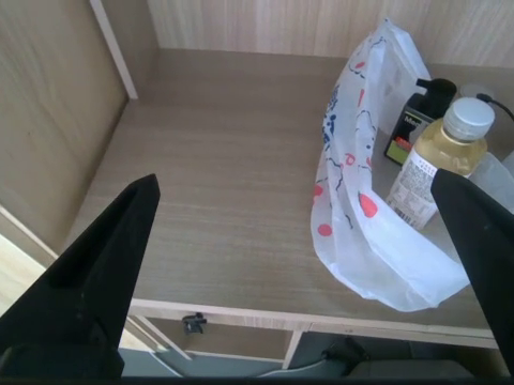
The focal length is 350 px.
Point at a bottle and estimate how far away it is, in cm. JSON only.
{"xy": [426, 106], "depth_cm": 42.1}
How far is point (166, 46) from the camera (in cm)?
65.3
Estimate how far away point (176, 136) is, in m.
0.536
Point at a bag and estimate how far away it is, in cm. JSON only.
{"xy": [381, 258], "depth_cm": 37.5}
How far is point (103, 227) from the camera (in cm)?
9.7
